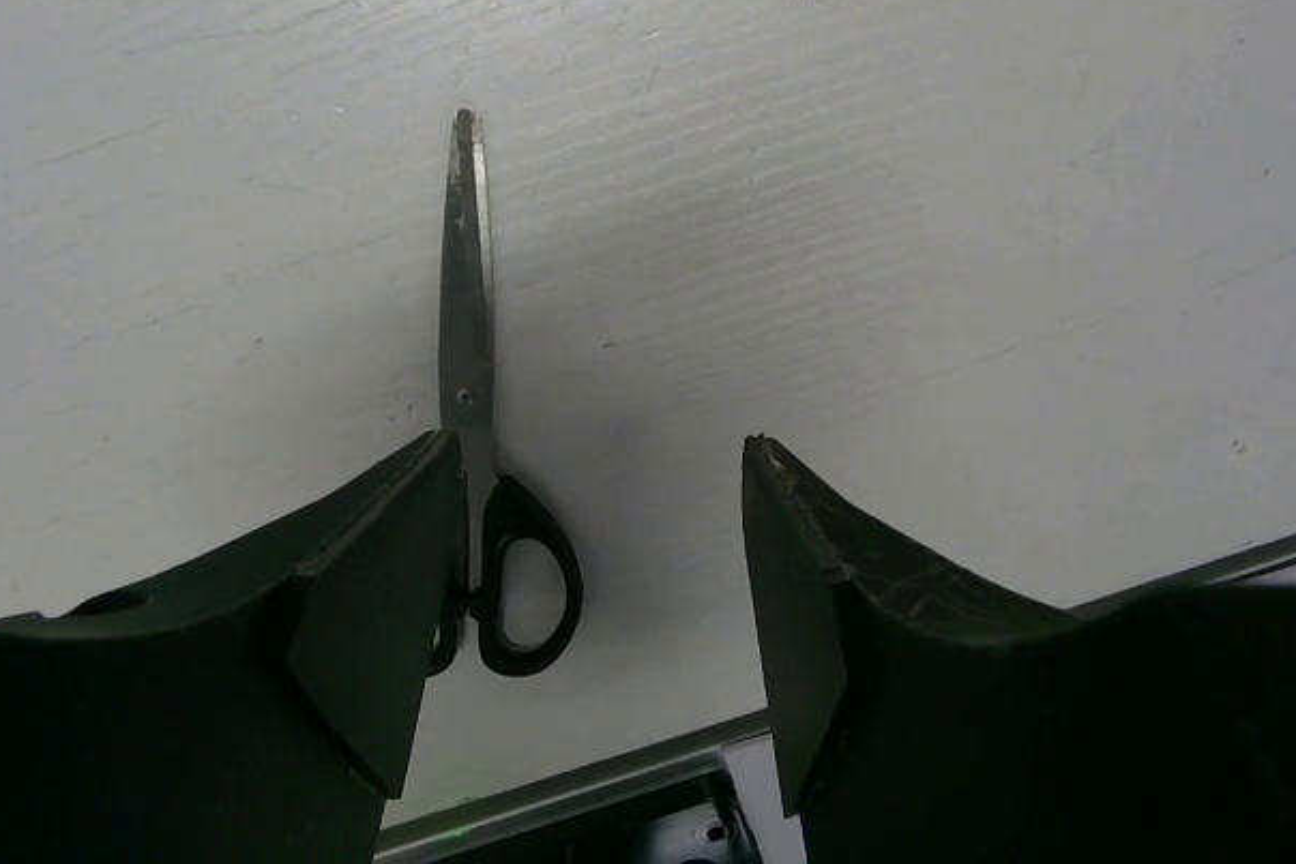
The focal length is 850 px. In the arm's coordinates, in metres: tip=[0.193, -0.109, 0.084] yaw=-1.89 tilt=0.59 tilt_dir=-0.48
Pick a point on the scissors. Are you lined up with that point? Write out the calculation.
Scissors: pixel (511, 515)
Going straight down, the gripper lands at: (579, 336)
Offset right in the picture ~ -0.020 m
Offset up in the picture ~ -0.050 m
Picture right, in the arm's axes = (cos(yaw), sin(yaw)) = (cos(-1.89), sin(-1.89)) = (-0.314, -0.949)
Picture up, in the arm's axes = (-sin(yaw), cos(yaw)) = (0.949, -0.314)
Move = offset right * picture right + offset up * picture up = -0.020 * (-0.314, -0.949) + (-0.050) * (0.949, -0.314) = (-0.041, 0.035) m
Goal = tip + move = (0.193, -0.109) + (-0.041, 0.035) = (0.152, -0.074) m
Distance to move = sqrt((-0.041)**2 + 0.035**2) = 0.054 m
Lined up (within 0.02 m)? 0.054 >= 0.02, so no
